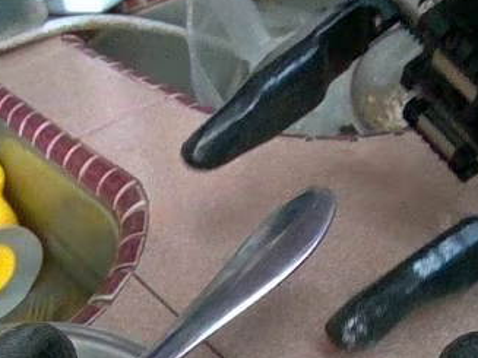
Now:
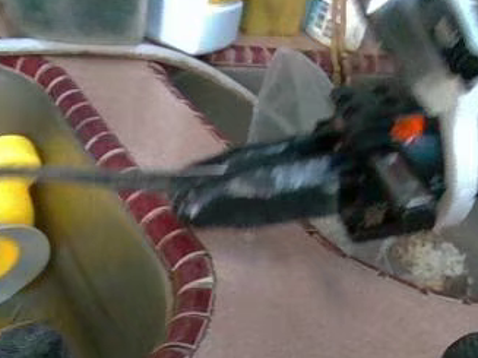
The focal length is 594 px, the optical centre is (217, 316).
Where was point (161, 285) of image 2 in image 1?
[110, 226]
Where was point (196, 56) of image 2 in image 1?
[105, 11]
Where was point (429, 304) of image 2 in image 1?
[359, 148]
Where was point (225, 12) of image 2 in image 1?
out of view
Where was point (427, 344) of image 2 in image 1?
[360, 184]
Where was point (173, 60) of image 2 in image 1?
[82, 25]
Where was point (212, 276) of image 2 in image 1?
[144, 199]
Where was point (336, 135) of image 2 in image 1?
moved
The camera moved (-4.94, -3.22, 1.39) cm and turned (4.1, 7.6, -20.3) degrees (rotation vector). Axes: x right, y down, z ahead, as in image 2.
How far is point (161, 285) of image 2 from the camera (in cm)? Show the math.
In image 1: (110, 226)
Lens distortion: small
Without the rotation = (110, 226) rotated by (-4.1, -7.6, 20.3) degrees = (61, 220)
Disparity in x = 61 - 161 = -100 px
Pixels from centre = 61 - 217 = -156 px
Depth = (focal length * move right - pixels from centre * move ahead) / disparity = (594 * (-4.94) - (-156) * 1.39) / (-100) = (-2934.36 - (-216.84)) / (-100) = -2717.52 / (-100) = 27.2 cm
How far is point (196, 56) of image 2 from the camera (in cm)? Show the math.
In image 1: (105, 11)
Lens distortion: small
Without the rotation = (105, 11) rotated by (-4.1, -7.6, 20.3) degrees = (134, 23)
Disparity in x = 134 - 196 = -62 px
Pixels from centre = 134 - 217 = -83 px
Depth = (focal length * move right - pixels from centre * move ahead) / disparity = (594 * (-4.94) - (-83) * 1.39) / (-62) = (-2934.36 - (-115.37)) / (-62) = -2818.99 / (-62) = 45.5 cm
